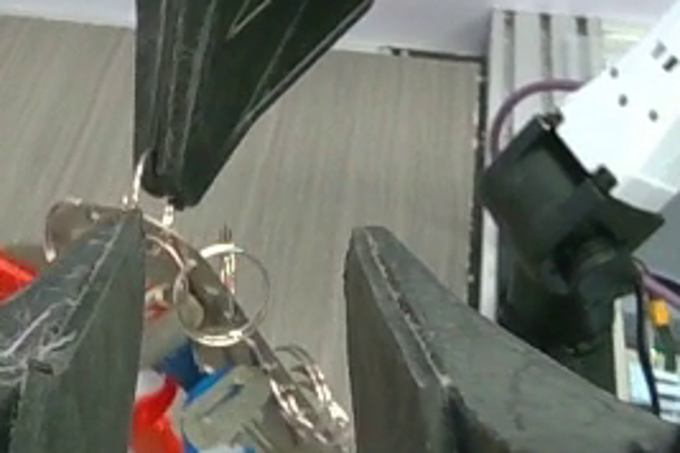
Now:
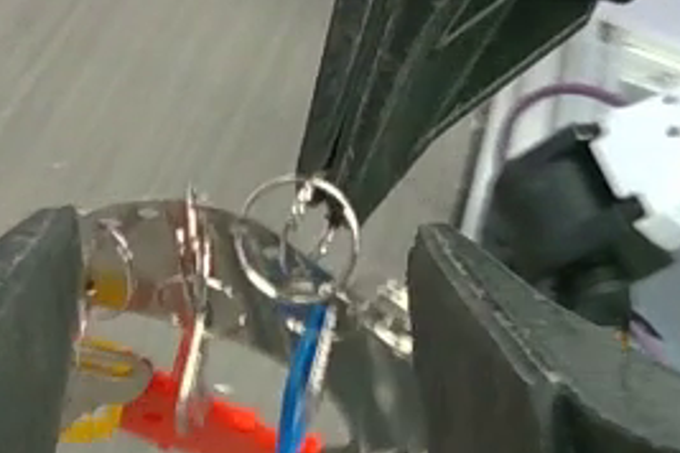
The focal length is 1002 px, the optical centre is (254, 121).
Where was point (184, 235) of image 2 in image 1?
moved
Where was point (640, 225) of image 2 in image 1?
[616, 193]
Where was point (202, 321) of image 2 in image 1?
moved
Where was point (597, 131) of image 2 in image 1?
[559, 117]
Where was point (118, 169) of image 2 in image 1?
hidden
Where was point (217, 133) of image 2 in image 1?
[236, 212]
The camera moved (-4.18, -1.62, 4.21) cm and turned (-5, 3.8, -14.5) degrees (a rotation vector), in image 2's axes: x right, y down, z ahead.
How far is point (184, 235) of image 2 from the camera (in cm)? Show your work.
Same point in image 1: it moved, so can't triangulate
Depth by eye: about 19.1 cm
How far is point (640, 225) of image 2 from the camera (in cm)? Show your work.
Same point in image 1: (616, 193)
Lens distortion: small
Without the rotation = (616, 193) rotated by (5, -3.8, 14.5) degrees = (524, 183)
Parallax in x = 524 - 640 = -116 px
Pixels from centre = 524 - 254 = 270 px
Depth = (focal length * move right - pixels from centre * move ahead) / parallax = (1002 * (-4.18) - 270 * 4.21) / (-116) = (-4188.36 - 1136.7) / (-116) = -5325.06 / (-116) = 45.9 cm
